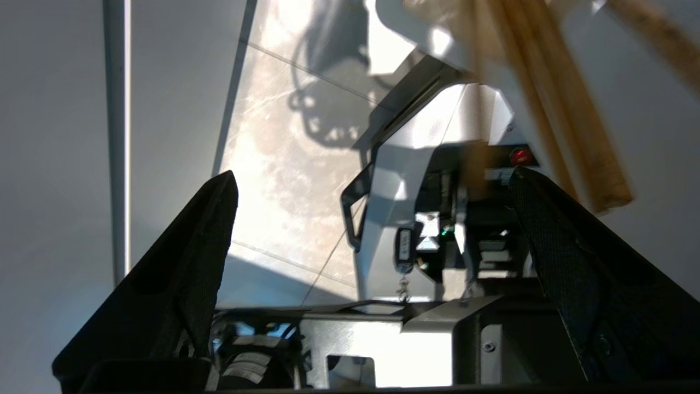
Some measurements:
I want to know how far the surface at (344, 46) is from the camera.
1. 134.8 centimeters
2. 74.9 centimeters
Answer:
2. 74.9 centimeters
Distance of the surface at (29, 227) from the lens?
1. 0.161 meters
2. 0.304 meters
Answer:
2. 0.304 meters
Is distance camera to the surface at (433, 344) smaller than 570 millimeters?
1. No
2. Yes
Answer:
2. Yes
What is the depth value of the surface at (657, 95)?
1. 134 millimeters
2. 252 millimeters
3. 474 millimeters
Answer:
3. 474 millimeters
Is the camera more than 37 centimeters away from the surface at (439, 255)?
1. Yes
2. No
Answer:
1. Yes
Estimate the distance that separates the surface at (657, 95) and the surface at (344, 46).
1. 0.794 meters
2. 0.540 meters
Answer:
2. 0.540 meters
